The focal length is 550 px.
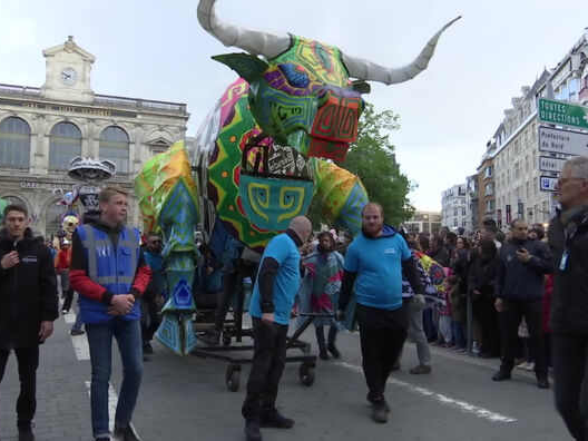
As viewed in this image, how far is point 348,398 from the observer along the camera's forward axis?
5029 millimetres

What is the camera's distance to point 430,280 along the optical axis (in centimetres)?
727

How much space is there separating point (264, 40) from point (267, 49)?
80mm

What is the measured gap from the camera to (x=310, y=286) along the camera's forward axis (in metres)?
6.87

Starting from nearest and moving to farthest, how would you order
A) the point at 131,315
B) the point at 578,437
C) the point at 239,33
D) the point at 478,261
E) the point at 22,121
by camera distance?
1. the point at 578,437
2. the point at 131,315
3. the point at 239,33
4. the point at 478,261
5. the point at 22,121

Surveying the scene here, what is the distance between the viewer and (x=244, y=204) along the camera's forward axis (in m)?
5.19

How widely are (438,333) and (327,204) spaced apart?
3.74m

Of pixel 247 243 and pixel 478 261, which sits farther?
pixel 478 261

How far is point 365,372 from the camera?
4.50 metres

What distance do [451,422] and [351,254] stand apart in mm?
1509

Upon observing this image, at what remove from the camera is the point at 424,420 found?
14.4 feet

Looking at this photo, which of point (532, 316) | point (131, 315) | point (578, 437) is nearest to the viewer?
point (578, 437)

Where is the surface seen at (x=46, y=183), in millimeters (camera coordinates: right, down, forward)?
(-18540, -2794, 40925)

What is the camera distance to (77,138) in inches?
1676

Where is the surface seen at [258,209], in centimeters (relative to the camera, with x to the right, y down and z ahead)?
(-33, -10, 521)

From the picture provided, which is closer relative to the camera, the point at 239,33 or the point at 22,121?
the point at 239,33

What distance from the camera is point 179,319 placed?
17.2ft

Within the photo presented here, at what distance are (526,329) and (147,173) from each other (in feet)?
15.5

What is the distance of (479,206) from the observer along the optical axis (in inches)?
2907

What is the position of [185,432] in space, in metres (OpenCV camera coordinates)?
(-0.79, 1.54, 4.01)

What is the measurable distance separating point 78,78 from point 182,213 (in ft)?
138

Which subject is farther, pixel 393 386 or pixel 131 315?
pixel 393 386

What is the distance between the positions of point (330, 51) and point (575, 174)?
9.13 ft
